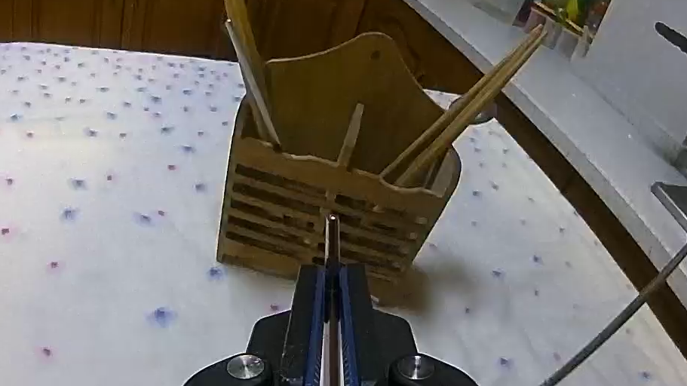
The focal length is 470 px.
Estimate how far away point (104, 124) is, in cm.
43.6
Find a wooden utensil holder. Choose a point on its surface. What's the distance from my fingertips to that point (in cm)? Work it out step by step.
Where the fingertips would meet: at (325, 281), depth ~ 13.1 cm
Wooden utensil holder: at (279, 197), depth ~ 30.7 cm
Forward = object depth - fingertip depth = 30.7 - 13.1 = 17.6 cm
Right of the fingertips ~ -3.1 cm
Down from the fingertips ~ -1.0 cm
Total distance = sqrt(forward**2 + right**2 + down**2) = sqrt(17.6**2 + (-3.1)**2 + (-1.0)**2) = 17.9 cm
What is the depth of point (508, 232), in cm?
47.6
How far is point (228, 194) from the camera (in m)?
0.311
